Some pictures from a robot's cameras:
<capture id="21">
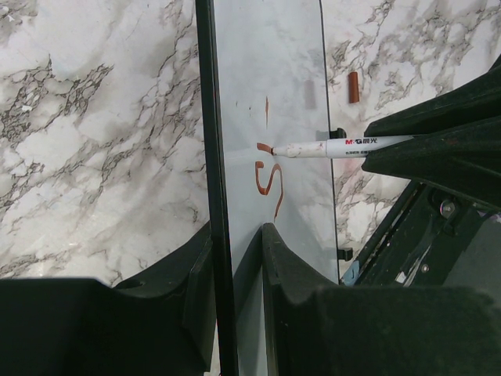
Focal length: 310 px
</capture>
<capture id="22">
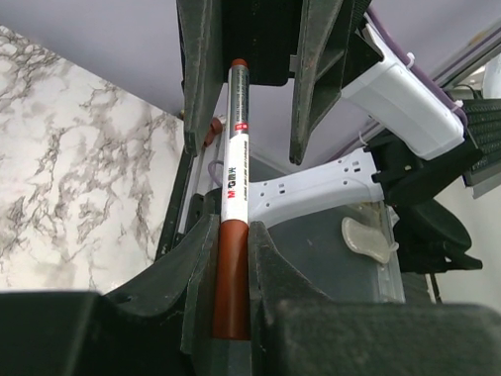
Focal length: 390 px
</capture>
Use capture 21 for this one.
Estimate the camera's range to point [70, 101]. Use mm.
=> 306
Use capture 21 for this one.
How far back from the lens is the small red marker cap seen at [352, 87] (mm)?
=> 413
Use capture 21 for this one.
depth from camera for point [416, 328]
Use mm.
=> 31
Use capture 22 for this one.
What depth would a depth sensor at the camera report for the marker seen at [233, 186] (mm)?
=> 145
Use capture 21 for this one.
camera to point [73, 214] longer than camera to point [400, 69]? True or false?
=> false
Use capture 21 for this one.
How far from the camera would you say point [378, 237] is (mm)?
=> 434
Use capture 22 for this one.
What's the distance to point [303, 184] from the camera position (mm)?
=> 534
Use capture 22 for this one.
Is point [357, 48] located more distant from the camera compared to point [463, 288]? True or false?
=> false
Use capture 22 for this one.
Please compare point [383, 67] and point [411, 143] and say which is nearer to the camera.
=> point [383, 67]
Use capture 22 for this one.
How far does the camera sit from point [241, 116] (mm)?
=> 168
